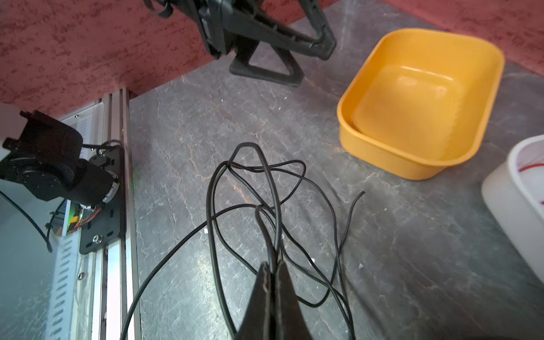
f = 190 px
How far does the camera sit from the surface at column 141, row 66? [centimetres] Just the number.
51.5
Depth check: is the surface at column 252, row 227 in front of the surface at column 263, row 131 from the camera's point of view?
yes
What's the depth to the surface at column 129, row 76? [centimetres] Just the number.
52.0
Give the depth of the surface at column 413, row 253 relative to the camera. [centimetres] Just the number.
23.4
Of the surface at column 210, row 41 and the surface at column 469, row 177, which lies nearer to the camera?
surface at column 210, row 41
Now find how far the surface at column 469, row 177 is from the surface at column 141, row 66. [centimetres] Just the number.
71.9
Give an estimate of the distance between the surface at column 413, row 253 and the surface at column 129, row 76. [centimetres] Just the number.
70.6
